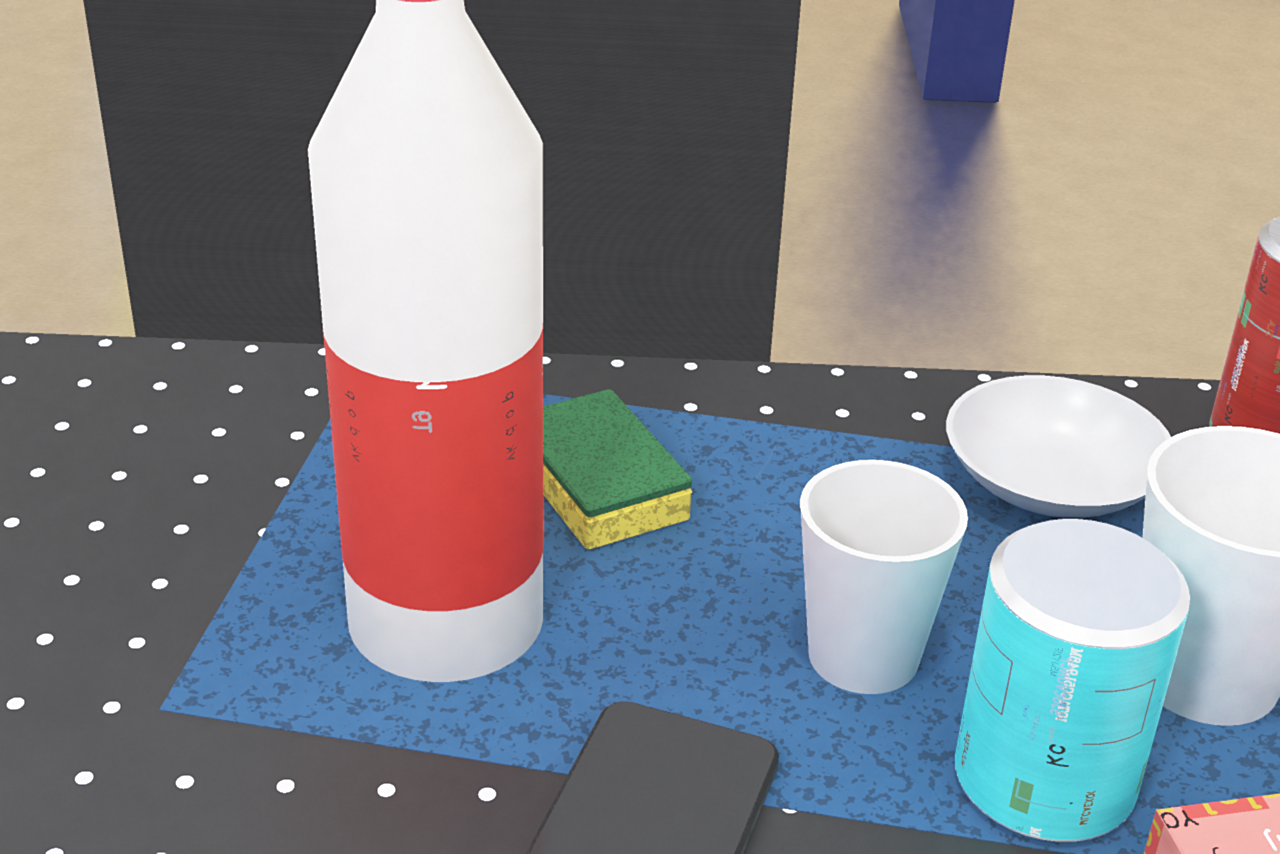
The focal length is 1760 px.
Point (1034, 460) appears at a camera distance of 90.4cm.
Seen from the camera, the can @ (1069, 677) lies at a depth of 64.5cm.
The camera sees the cup @ (1220, 571) at a depth of 69.9cm.
The distance from the camera to the bowl @ (1055, 444) is 91.7cm.
The image puts point (1043, 123) at a depth of 310.3cm.
Comparing how far point (1223, 330) and point (1235, 442) are from the camera, the nearer is point (1235, 442).
Point (501, 420) appears at a camera distance of 69.7cm.
Relative to the camera, point (1166, 179) sits at a depth of 293.5cm.
